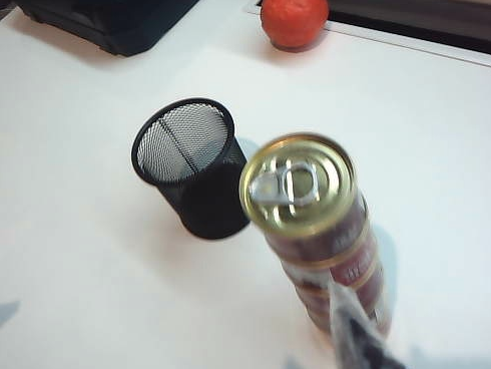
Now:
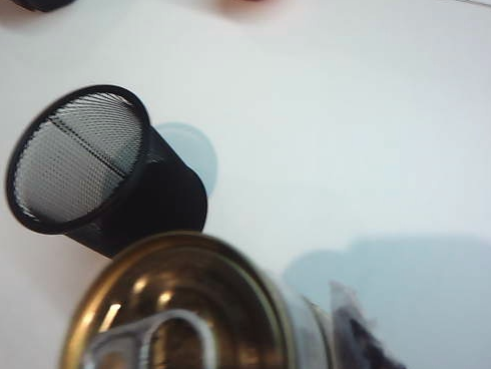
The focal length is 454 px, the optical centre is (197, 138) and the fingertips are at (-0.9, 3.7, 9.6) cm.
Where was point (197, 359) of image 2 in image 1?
[310, 180]
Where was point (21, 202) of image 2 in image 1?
[140, 165]
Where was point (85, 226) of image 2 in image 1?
[175, 188]
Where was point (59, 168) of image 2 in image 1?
[159, 155]
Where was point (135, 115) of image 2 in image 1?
[223, 122]
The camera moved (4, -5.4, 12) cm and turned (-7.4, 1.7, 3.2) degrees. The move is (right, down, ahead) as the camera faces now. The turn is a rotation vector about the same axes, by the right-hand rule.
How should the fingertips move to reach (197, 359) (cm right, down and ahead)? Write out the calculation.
In image 1: (310, 180)
Lens distortion: small
With the camera's turn undone = (310, 180) rotated by (7.4, -1.7, -3.2) degrees = (296, 115)
Parallax in y = 115 - 359 = -244 px
Pixels from centre = 115 - 138 = -23 px
Depth = (focal length * move down - pixels from centre * move ahead) / parallax = (454 * (-5.4) - (-23) * 12) / (-244) = (-2451.6 - (-276)) / (-244) = -2175.6 / (-244) = 8.9 cm
Right of the camera = (x - centre x) * depth / focal length = (197 - 197) * 8.9 / 454 = 0.0 cm
Down from the camera = (y - centre y) * depth / focal length = (359 - 138) * 8.9 / 454 = 4.3 cm
Offset = (right, down, depth) - fingertips = (0.0, 4.3, 8.9) - (-0.9, 3.7, 9.6) = (0.9, 0.6, -0.7) cm
Between the fingers? yes
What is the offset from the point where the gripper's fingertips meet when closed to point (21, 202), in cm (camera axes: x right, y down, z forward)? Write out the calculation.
In image 1: (140, 165)
Lens distortion: small
With the camera's turn undone = (140, 165) rotated by (7.4, -1.7, -3.2) degrees = (126, 110)
Parallax in x = 126 - 21 = 105 px
Pixels from centre = 126 - 197 = -71 px
Depth = (focal length * move right - pixels from centre * move ahead) / parallax = (454 * 4 - (-71) * 12) / 105 = (1816 - (-852)) / 105 = 2668 / 105 = 25.4 cm
Right of the camera = (x - centre x) * depth / focal length = (21 - 197) * 25.4 / 454 = -9.8 cm
Down from the camera = (y - centre y) * depth / focal length = (202 - 138) * 25.4 / 454 = 3.6 cm
Offset = (right, down, depth) - fingertips = (-9.8, 3.6, 25.4) - (-0.9, 3.7, 9.6) = (-8.9, -0.1, 15.8) cm
Between the fingers? no
